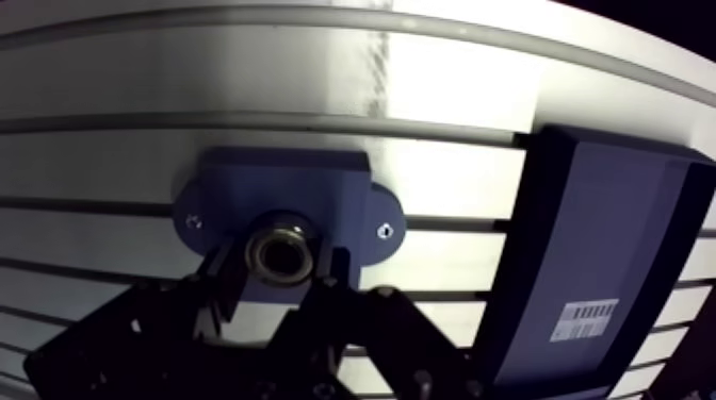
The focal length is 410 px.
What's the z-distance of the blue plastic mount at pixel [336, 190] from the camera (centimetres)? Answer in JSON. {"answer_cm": 17.6}
